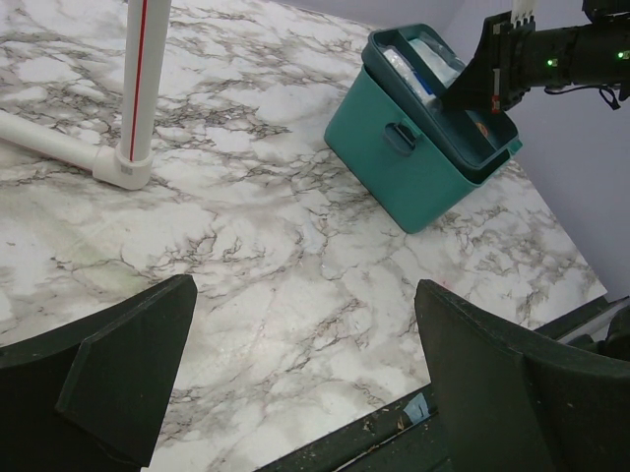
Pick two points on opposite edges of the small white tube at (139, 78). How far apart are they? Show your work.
Physical size ~ 2.5 cm
Edge pixels: (124, 77), (158, 81)
Apparent size = sqrt((158 - 124)**2 + (81 - 77)**2) = 34 px
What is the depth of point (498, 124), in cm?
51.4
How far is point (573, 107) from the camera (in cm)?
77.0
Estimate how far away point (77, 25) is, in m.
0.473
